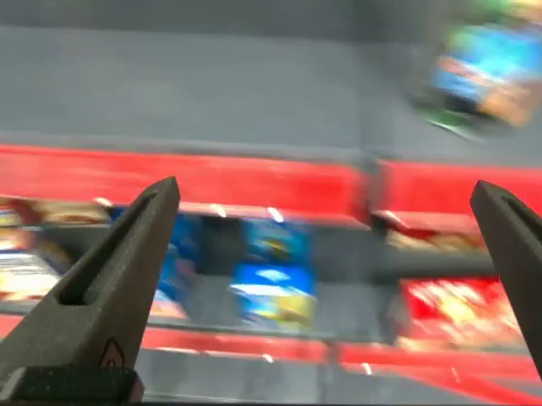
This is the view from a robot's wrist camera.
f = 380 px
What's the extra depth of the spot at (x=113, y=28) beyond the spot at (x=65, y=309)? (in cm) A rough figure will do. Don't use digits. thirty centimetres
Tell me the distance from the camera to the red shelf lip seen at (x=314, y=184). (in cm) A rough figure will do. Don't use digits. twenty-seven centimetres
Which is the more faraway one, the spot at (x=259, y=191) or the spot at (x=423, y=309)? the spot at (x=423, y=309)
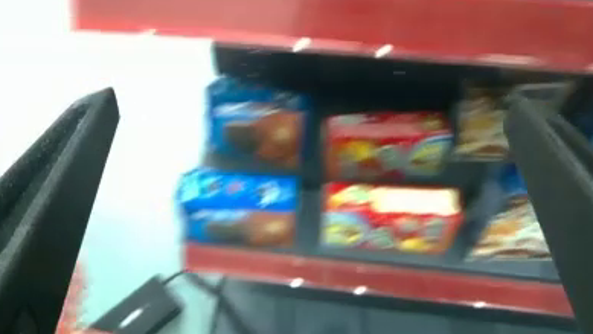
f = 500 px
What's the extra depth of the spot at (x=227, y=328) beyond the spot at (x=506, y=22)? (in cm) A rough figure will do. Don't use digits. sixty-eight centimetres
Tell me the distance from the camera to the spot at (x=368, y=136). (in cm) A rough figure will do. Don't use digits. sixty-one centimetres
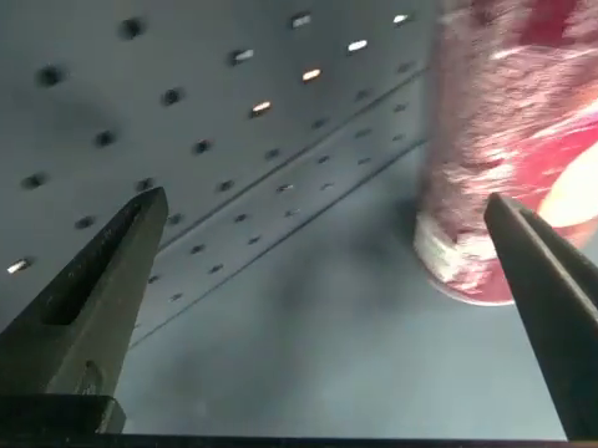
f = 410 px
What's the extra depth of the spot at (x=378, y=248) beyond the spot at (x=318, y=141)? (in cm) A rough figure will do. Don't use digits. three centimetres
Tell me the distance from the camera to the spot at (x=268, y=72). (in cm) A rough figure will do. Don't use digits. fourteen centimetres
